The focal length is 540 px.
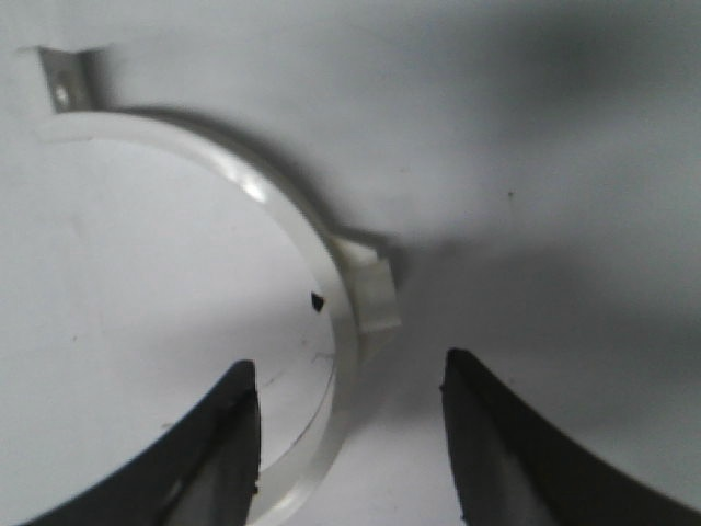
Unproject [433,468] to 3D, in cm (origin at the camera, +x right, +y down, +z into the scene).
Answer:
(2.7, 6.8, 17.0)

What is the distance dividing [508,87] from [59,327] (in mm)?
144

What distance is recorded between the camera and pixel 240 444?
9.2 centimetres

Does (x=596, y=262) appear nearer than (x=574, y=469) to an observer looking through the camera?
No

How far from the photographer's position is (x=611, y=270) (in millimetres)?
157

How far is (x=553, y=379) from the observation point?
163mm

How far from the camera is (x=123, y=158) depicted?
0.149 m

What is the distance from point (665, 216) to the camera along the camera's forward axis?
6.05 inches

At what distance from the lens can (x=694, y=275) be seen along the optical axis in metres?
0.157

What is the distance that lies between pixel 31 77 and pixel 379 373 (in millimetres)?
120

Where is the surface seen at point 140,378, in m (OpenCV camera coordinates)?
(-0.062, 0.038, 0.162)

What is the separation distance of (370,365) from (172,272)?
64 millimetres

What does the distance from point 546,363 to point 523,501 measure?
101 millimetres

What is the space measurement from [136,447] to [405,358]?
0.087 meters

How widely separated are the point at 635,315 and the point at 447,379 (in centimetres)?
8.3

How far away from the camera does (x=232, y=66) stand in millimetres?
144

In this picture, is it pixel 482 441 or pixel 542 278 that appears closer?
pixel 482 441

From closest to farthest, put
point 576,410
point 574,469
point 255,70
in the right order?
point 574,469, point 255,70, point 576,410

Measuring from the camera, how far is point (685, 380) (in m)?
0.164

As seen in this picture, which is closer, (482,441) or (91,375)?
(482,441)

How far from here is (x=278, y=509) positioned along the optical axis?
15.4 cm

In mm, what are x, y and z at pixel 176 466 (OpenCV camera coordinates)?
(-23, 30, 75)

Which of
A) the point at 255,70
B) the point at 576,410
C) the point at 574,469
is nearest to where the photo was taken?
the point at 574,469
